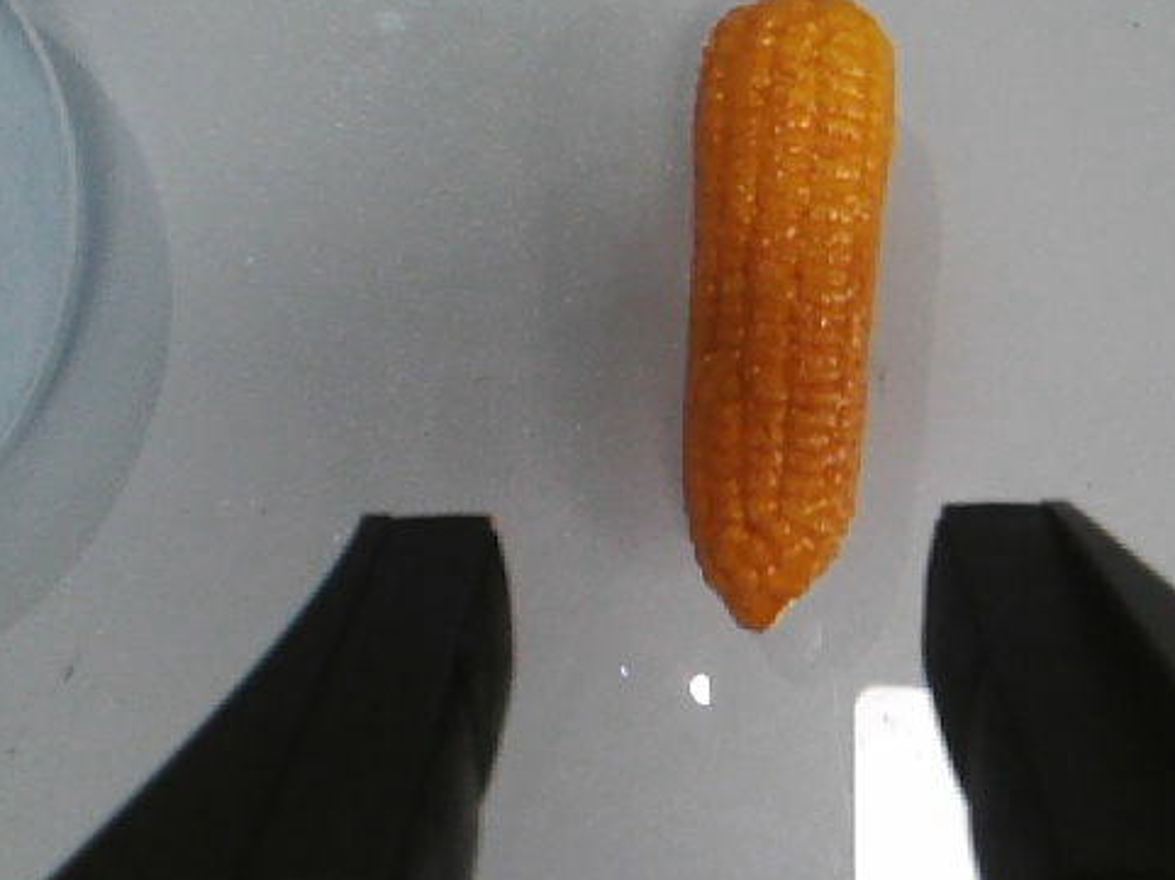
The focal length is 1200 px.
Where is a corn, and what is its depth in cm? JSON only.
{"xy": [791, 145], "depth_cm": 24.5}
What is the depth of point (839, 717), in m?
0.274
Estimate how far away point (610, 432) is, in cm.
28.5
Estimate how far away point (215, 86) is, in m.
0.300
